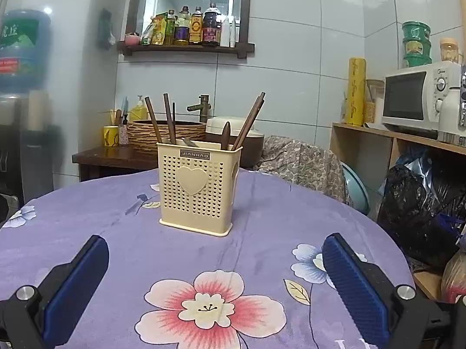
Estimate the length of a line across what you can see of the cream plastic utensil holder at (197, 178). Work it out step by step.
True size ≈ 13.4 cm
Edge pixels: (159, 182), (234, 191)
Size in the image = √((234 - 159)² + (191 - 182)²) = 76 px
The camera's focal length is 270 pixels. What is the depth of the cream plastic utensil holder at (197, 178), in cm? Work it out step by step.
Distance = focal length · true size / size in the image = 270 · 13.4 / 76 = 47.6 cm
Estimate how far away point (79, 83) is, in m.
1.072
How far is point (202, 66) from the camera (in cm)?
142.9
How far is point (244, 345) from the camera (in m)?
0.219
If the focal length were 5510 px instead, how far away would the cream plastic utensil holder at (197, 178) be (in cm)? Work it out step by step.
Distance = focal length · true size / size in the image = 5510 · 13.4 / 76 = 971.5 cm
